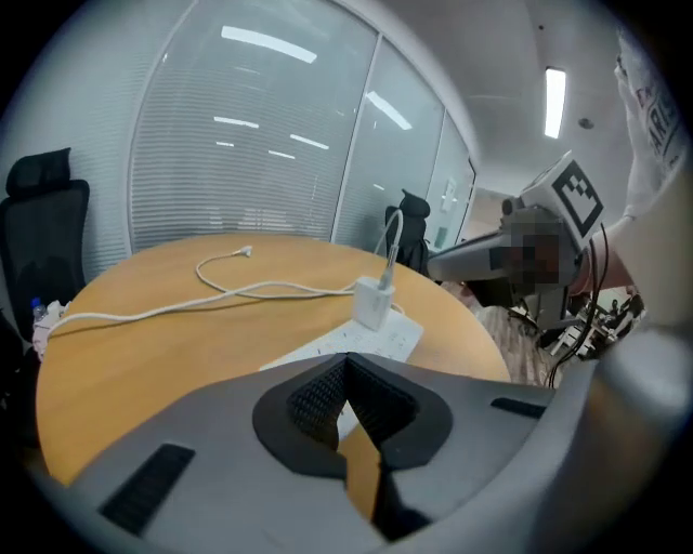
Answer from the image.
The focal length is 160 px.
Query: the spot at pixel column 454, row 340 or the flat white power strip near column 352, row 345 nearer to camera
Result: The flat white power strip near column 352, row 345 sits closer.
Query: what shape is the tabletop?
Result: round
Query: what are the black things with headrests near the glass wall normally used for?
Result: They're office chairs, used for sitting at a desk or table.
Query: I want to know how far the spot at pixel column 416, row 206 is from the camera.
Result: It's 1063 mm away.
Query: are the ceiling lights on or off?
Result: on
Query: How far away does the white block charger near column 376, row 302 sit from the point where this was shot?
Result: It's roughly 195 mm from the lens.
